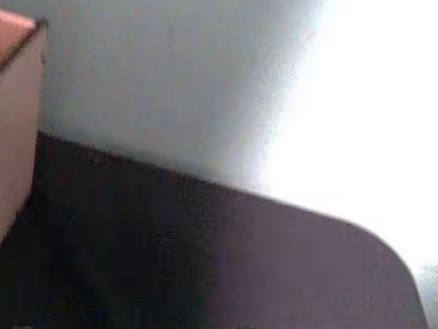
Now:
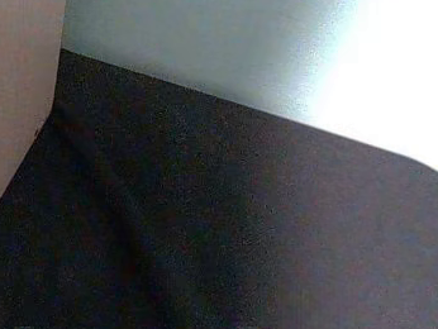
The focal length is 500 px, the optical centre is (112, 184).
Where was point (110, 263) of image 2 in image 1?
[80, 327]
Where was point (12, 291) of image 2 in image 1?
out of view
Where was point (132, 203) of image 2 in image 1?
[99, 272]
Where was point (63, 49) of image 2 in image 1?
[38, 136]
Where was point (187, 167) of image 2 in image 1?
[149, 238]
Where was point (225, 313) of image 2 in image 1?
out of view
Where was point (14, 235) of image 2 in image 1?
out of view
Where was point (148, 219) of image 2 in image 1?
[114, 286]
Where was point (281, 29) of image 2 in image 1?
[228, 116]
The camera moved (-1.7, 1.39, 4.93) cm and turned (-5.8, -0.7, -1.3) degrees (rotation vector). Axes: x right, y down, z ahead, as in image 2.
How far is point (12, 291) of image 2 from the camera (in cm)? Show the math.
In image 1: out of view, so can't triangulate
Depth by eye ≈ 24.1 cm
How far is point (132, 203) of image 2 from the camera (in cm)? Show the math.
In image 1: (99, 272)
Lens distortion: small
Corrected for the turn = (99, 272) rotated by (5.8, 0.7, 1.3) degrees = (104, 220)
Parallax in x = 104 - 132 = -28 px
Pixels from centre = 104 - 112 = -8 px
Depth = (focal length · move right - pixels from centre · move ahead) / parallax = (500 · (-1.7) - (-8) · 4.93) / (-28) = (-850 - (-39.44)) / (-28) = -810.56 / (-28) = 28.9 cm
